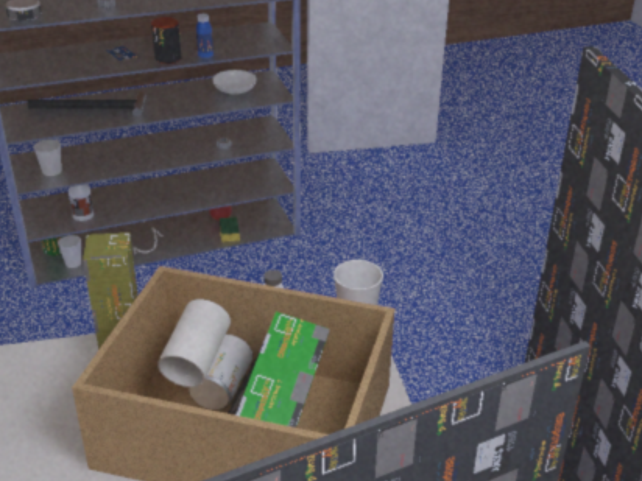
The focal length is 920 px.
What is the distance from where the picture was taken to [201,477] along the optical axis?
1.35m

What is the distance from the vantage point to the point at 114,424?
1.33 meters

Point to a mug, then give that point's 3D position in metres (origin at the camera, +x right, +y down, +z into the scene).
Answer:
(194, 343), at (-0.189, 0.154, 1.385)

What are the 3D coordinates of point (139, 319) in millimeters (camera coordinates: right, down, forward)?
(-287, 127, 1477)

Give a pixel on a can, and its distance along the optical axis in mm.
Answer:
(223, 374), 1479 mm

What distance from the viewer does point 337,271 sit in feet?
5.41

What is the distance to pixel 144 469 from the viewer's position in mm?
1373

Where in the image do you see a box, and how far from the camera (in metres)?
(284,371), 1.359 metres

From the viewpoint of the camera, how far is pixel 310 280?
2.84 m

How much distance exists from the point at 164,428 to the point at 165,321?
1.015ft

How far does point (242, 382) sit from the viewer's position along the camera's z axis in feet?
5.13

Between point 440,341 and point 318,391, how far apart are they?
3.686ft

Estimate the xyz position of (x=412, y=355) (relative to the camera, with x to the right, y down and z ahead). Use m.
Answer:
(0.254, 0.323, 2.565)

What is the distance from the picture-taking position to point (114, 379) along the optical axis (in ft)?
4.66

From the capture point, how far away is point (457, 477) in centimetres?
93.1
